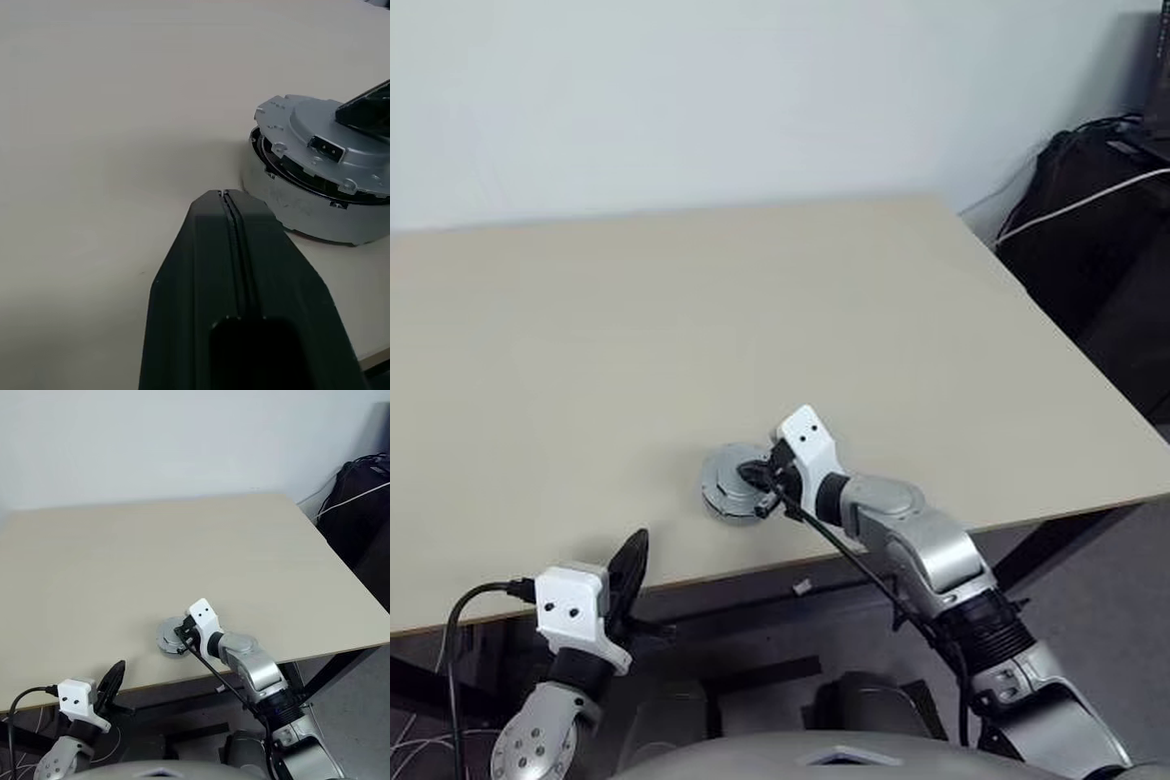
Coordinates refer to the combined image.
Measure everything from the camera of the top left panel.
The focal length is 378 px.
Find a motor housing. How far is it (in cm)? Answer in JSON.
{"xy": [320, 213], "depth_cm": 17.9}
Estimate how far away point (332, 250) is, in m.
0.19
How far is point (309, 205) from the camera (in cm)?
17.9
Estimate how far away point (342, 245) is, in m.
0.19
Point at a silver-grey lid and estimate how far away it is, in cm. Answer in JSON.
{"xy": [335, 146], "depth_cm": 17.6}
